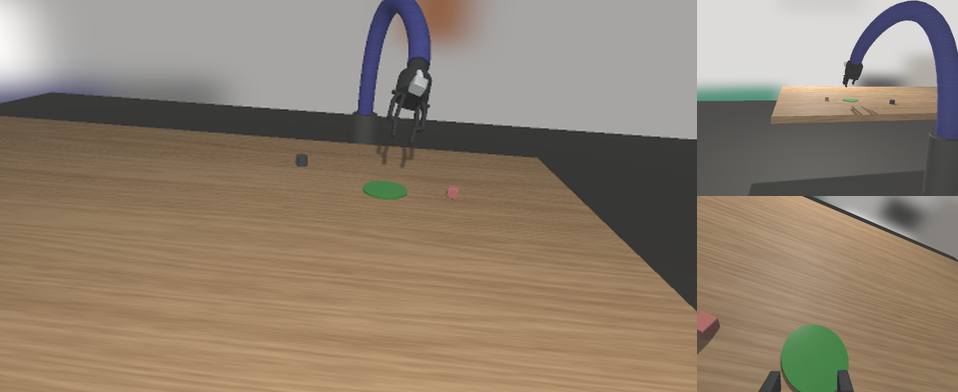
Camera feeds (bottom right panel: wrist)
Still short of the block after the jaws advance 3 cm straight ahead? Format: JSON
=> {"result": true}
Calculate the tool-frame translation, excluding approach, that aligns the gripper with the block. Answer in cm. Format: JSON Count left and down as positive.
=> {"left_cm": 12.0, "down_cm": -0.8}
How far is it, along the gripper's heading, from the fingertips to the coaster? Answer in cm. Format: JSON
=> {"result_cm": 9.6}
